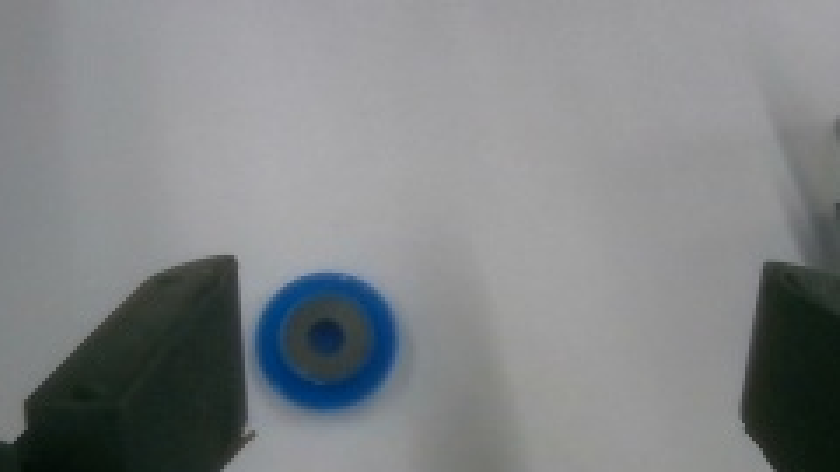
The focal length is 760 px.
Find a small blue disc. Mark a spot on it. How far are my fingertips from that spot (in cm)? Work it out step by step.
Where the fingertips would meet: pixel (485, 296), depth ≈ 11.2 cm
Small blue disc: pixel (327, 330), depth ≈ 16.3 cm
Ahead = object depth - fingertip depth = 16.3 - 11.2 = 5.1 cm
Right of the fingertips ≈ -3.0 cm
Down from the fingertips ≈ 1.0 cm
Straight-line distance = sqrt(ahead^2 + right^2 + down^2) = sqrt(5.1^2 + (-3.0)^2 + 1.0^2) = 6.0 cm
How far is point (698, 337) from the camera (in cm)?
17.1
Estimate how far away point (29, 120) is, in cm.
17.5
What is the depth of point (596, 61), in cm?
19.4
